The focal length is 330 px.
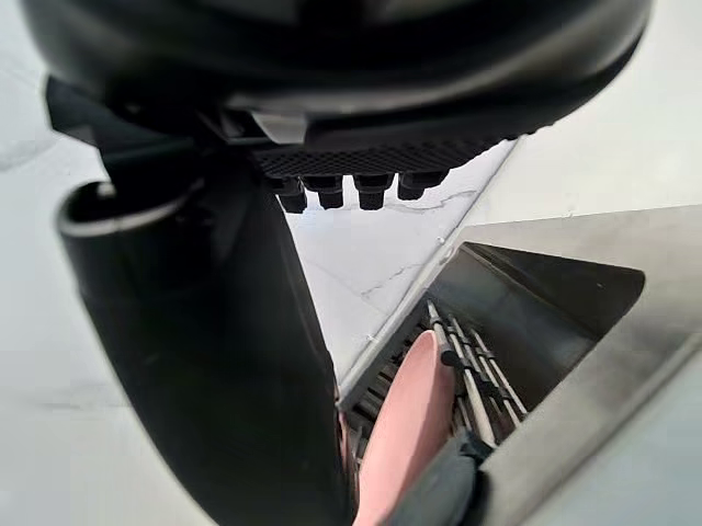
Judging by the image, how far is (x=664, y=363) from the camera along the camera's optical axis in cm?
5.4

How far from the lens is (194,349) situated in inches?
2.05

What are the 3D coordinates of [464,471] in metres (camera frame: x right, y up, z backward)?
(0.027, -0.051, -0.082)

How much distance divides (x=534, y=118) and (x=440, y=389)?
0.200 m

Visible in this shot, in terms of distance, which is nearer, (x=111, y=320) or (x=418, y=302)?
(x=111, y=320)

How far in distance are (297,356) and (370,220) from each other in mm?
497

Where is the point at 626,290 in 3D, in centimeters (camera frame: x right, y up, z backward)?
(6.6, -0.5, -8.0)

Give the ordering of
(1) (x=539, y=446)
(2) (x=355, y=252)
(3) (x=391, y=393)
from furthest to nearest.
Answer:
(2) (x=355, y=252)
(3) (x=391, y=393)
(1) (x=539, y=446)

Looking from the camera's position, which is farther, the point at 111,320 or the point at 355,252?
the point at 355,252

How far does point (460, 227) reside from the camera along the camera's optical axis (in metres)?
0.531

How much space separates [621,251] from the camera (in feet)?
0.267

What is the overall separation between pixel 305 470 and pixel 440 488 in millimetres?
38

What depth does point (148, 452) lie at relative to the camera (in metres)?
0.632

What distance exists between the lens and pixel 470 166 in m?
0.519

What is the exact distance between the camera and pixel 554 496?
0.060m

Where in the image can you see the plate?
(399, 439)

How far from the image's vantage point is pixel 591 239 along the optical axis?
101 mm
